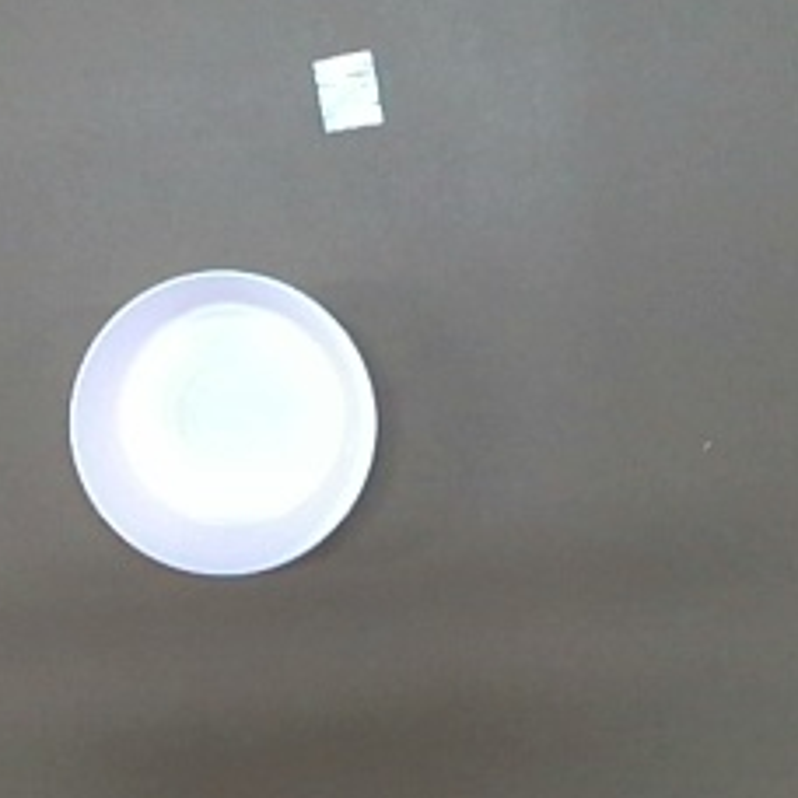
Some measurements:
I'd like to know the width of the pink bowl. (in centimeters) Tell me briefly.
Close to 12.5cm.
How far into the scene is the small pale tag, counting from the camera in centimeters? Tell me briefly.
The depth is 55.6cm.
Need depth of the pink bowl from the camera. (in centimeters) Tell me briefly.
That's 56.9cm.
